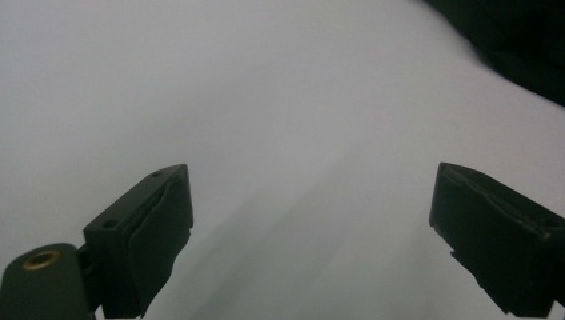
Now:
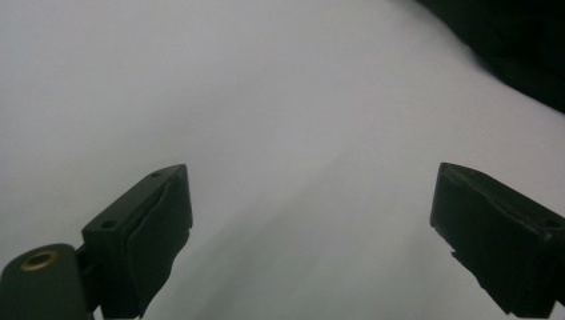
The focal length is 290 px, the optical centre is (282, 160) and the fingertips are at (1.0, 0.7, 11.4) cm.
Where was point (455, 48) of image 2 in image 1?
[453, 42]
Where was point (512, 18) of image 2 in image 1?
[513, 9]
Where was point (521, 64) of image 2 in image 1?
[523, 58]
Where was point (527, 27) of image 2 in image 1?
[528, 19]
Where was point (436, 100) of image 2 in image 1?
[434, 98]
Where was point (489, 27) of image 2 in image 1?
[489, 20]
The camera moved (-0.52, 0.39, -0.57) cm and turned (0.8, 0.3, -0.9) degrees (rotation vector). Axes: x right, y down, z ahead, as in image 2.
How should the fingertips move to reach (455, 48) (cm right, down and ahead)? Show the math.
Same point in image 1: (453, 42)
Lens distortion: small
With the camera's turn undone = (453, 42) rotated by (-0.8, -0.3, 0.9) degrees = (452, 50)
Shift in x = 452 - 455 = -3 px, too small to triangulate
Depth: about 22.4 cm
Right of the camera = (x - centre x) * depth / focal length = (455 - 282) * 22.4 / 290 = 13.4 cm
Down from the camera = (y - centre y) * depth / focal length = (48 - 160) * 22.4 / 290 = -8.7 cm
Offset = (right, down, depth) - fingertips = (13.4, -8.7, 22.4) - (1.0, 0.7, 11.4) = (12.4, -9.4, 11.0) cm
Between the fingers? no
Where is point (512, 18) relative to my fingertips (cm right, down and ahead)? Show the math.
Same point in image 1: (513, 9)
Lens distortion: small
With the camera's turn undone = (513, 9) rotated by (-0.8, -0.3, 0.9) degrees = (511, 18)
Shift in x = 511 - 512 = -1 px, too small to triangulate
Depth: about 20.0 cm
Right of the camera: about 16.0 cm
Down from the camera: about -9.9 cm
Offset = (right, down, depth) - fingertips = (16.0, -9.9, 20.0) - (1.0, 0.7, 11.4) = (15.0, -10.6, 8.6) cm
Between the fingers? no
